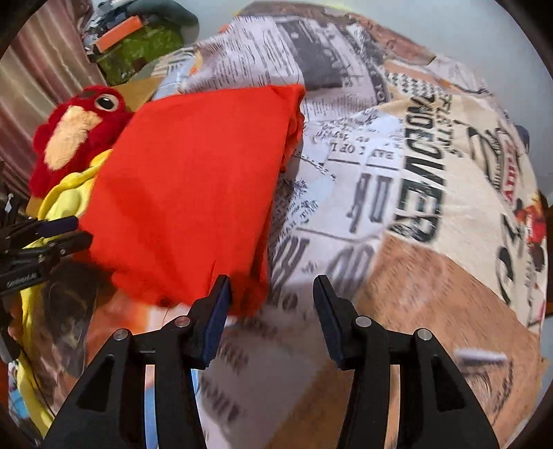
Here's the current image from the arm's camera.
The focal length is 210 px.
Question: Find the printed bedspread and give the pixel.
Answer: column 415, row 194

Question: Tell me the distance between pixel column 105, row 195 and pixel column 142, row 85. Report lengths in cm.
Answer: Roughly 49.3 centimeters

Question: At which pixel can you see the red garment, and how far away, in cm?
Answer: column 194, row 194, 15.9 centimeters

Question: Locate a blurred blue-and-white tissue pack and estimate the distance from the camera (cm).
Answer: Not found

